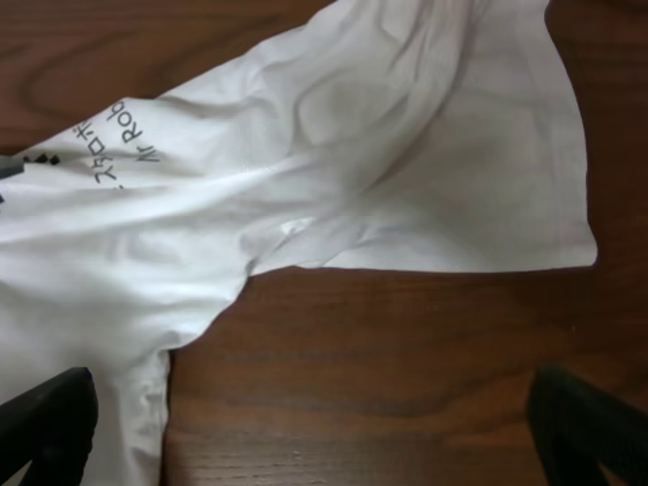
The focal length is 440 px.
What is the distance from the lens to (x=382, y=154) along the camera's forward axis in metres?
0.283

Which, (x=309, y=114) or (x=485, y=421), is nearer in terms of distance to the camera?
(x=485, y=421)

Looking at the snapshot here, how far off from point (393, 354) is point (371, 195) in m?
0.098

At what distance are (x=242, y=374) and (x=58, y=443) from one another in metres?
0.186

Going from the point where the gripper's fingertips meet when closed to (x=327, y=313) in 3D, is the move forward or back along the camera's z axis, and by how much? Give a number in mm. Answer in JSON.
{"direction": "forward", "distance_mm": 170}

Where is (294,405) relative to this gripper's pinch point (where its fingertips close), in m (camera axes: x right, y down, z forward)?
(-0.013, 0.060, 0.160)

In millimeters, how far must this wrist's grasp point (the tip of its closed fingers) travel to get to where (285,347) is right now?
172

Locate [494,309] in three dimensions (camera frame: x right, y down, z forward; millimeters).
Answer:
(98, 38, 256)

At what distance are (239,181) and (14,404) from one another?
0.222 metres

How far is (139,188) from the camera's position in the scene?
0.943 ft

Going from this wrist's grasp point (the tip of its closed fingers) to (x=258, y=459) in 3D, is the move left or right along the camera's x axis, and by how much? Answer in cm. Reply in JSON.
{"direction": "left", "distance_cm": 3.4}

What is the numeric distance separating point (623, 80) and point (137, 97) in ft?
1.059

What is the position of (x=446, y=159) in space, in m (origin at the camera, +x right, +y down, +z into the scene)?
(0.077, -0.052, 0.278)

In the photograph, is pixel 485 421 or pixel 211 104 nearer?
pixel 485 421

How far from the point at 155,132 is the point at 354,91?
137 mm

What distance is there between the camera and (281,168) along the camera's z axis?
11.28 inches

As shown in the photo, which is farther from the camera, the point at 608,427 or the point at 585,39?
the point at 585,39

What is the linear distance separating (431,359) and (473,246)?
0.234 ft

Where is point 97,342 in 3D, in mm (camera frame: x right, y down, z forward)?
(-145, 64, 275)

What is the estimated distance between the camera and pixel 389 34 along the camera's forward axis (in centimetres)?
30.0

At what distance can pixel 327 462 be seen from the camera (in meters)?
0.247

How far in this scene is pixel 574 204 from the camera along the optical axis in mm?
264

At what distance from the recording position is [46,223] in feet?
0.946

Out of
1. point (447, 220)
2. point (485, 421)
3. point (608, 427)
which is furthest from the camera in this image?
point (447, 220)

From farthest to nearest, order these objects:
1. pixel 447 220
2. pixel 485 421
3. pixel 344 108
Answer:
pixel 344 108
pixel 447 220
pixel 485 421

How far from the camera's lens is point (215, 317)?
271mm

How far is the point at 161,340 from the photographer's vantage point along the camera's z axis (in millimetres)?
271
